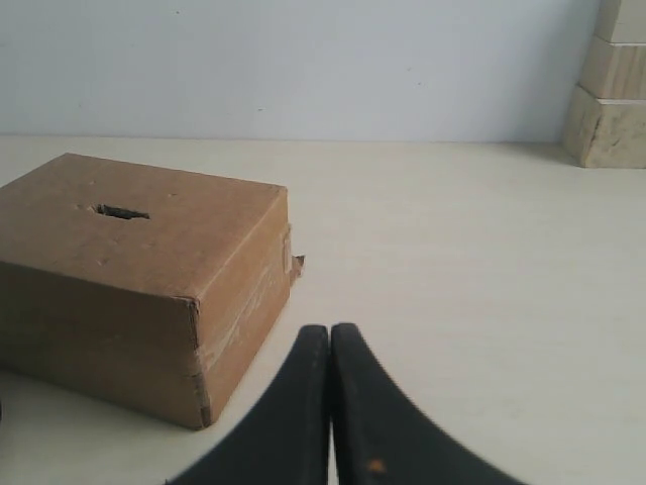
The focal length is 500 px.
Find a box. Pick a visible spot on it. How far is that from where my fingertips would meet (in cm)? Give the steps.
Where the fingertips would meet: pixel (327, 362), depth ≈ 12.0 cm
Box: pixel (141, 278), depth ≈ 26.5 cm
Forward = object depth - fingertip depth = 26.5 - 12.0 = 14.5 cm
Right of the fingertips ≈ -9.7 cm
Down from the fingertips ≈ -0.4 cm
Total distance = √(forward² + right² + down²) = √(14.5² + (-9.7)² + (-0.4)²) = 17.4 cm
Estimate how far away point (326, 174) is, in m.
0.60
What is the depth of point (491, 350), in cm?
35.9
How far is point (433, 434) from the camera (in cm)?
7.2
